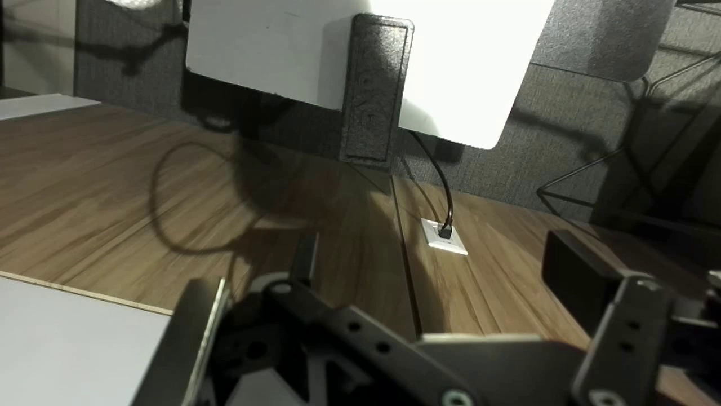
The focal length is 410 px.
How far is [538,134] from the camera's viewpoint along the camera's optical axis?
130.9 centimetres

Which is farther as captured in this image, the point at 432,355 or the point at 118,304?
the point at 118,304

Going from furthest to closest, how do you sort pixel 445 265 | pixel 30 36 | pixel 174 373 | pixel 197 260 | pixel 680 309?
pixel 30 36
pixel 445 265
pixel 197 260
pixel 680 309
pixel 174 373

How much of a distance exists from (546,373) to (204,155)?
1074 millimetres

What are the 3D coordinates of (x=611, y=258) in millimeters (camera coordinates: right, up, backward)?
(660, -145, -1083)

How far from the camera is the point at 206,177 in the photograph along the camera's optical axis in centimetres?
91.3

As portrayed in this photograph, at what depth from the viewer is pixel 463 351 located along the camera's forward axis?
93 millimetres

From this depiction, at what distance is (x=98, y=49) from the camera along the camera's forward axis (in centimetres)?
125.8

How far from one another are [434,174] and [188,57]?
1.04 metres

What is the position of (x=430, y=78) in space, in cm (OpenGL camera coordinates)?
(6.3, 11.2, -37.0)

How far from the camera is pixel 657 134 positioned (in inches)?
51.38

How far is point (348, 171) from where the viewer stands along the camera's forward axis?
1.25 meters

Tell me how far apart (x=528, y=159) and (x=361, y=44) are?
113.3cm

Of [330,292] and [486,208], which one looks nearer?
[330,292]

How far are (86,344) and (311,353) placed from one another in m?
0.43

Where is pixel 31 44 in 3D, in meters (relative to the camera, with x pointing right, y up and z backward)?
(-0.978, 0.474, -1.233)

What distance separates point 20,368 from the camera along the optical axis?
0.38 metres

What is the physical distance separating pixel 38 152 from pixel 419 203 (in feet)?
2.81

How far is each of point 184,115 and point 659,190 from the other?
1564 millimetres

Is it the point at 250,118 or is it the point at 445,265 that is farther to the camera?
the point at 250,118

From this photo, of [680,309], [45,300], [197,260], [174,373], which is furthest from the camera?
[197,260]

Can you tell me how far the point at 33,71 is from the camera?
125.8cm

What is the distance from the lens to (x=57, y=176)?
2.415ft
